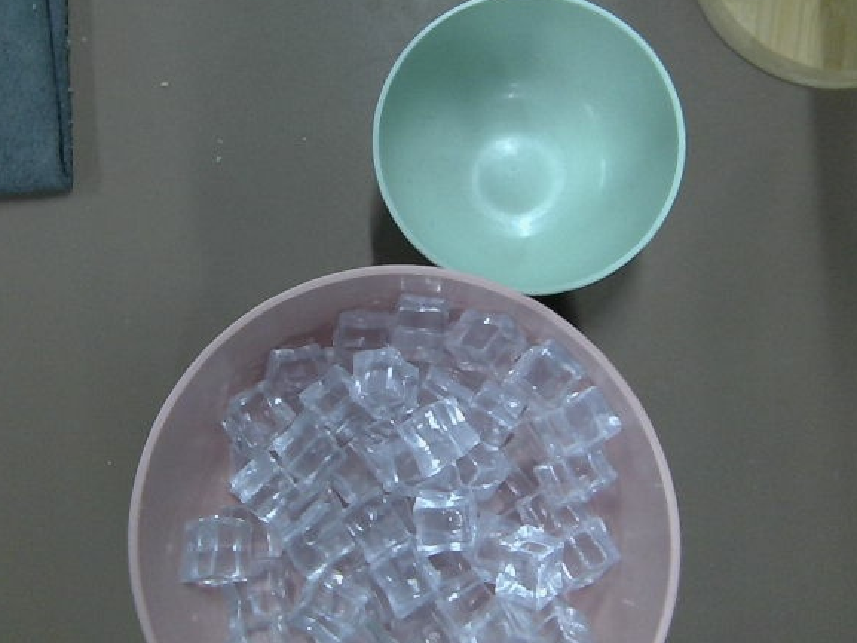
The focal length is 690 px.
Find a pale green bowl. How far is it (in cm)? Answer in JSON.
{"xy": [529, 144], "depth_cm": 35.1}
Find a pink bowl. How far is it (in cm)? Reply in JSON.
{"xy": [180, 486], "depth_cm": 27.5}
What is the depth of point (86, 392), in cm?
35.2
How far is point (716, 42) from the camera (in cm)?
35.7
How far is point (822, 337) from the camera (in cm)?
34.6
